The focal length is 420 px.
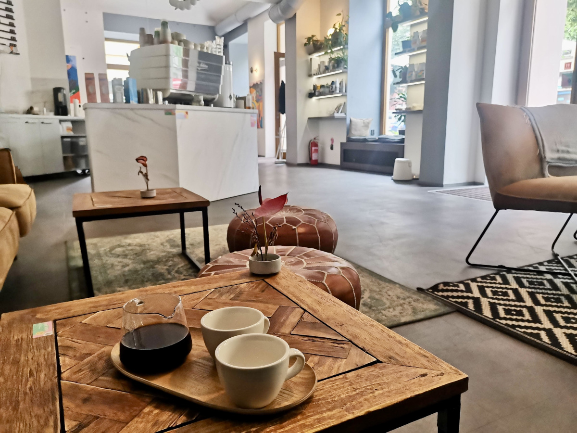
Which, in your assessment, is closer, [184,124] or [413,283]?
[413,283]

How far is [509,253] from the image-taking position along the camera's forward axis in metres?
2.57

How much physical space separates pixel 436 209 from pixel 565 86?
263 cm

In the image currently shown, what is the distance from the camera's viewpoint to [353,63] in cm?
761

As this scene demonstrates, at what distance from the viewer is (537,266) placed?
2283mm

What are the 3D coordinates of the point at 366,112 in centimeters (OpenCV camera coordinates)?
(148, -197, 795)

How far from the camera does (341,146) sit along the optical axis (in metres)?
8.03

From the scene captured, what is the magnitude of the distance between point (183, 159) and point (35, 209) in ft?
6.45

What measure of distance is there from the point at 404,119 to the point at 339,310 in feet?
23.8

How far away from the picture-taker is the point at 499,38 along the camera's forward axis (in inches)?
200

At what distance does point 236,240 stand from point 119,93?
291 cm

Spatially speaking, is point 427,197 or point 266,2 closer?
point 427,197

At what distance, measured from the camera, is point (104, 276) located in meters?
2.27

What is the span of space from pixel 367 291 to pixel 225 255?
2.42ft

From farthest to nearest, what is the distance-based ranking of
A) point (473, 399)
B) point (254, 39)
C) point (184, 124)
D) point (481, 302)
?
point (254, 39), point (184, 124), point (481, 302), point (473, 399)

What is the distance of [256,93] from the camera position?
11.0 metres

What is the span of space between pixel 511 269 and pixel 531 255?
41cm

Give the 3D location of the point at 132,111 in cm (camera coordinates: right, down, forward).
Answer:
(-155, -104, 417)

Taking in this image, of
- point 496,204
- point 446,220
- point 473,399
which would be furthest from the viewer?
point 446,220

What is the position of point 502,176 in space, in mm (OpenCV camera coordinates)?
(1115, -210, 2191)

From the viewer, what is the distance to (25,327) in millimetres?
786

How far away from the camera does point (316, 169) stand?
799cm

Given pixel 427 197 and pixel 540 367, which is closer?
pixel 540 367
